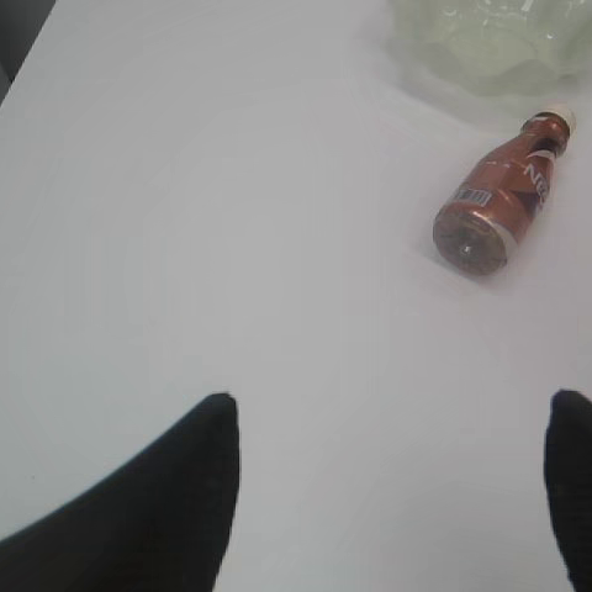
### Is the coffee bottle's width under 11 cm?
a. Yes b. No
a

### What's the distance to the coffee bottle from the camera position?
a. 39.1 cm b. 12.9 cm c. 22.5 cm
a

